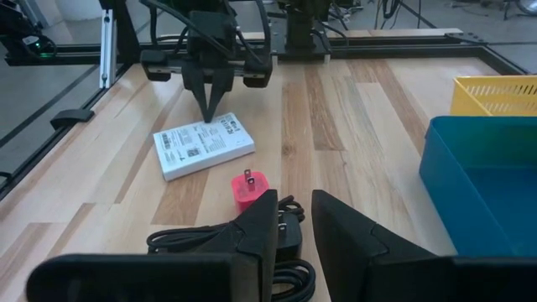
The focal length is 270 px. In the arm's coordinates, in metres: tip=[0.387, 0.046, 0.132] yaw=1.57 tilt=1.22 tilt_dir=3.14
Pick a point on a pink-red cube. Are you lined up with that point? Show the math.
Pink-red cube: pixel (249, 190)
Where the gripper would land if lowered vertically: below the picture
Offset right in the picture: about -0.030 m
Offset up in the picture: about 0.103 m
Picture right, in the arm's axes = (cos(yaw), sin(yaw)) = (cos(1.57), sin(1.57)) = (0.001, 1.000)
Picture up, in the arm's axes = (-sin(yaw), cos(yaw)) = (-1.000, 0.001)
Move = offset right * picture right + offset up * picture up = -0.030 * (0.001, 1.000) + 0.103 * (-1.000, 0.001) = (-0.103, -0.030) m
Goal = tip + move = (0.387, 0.046) + (-0.103, -0.030) = (0.284, 0.016) m
Distance to move = sqrt((-0.103)^2 + (-0.030)^2) = 0.107 m
Lined up (within 0.02 m)? 0.107 >= 0.02, so no
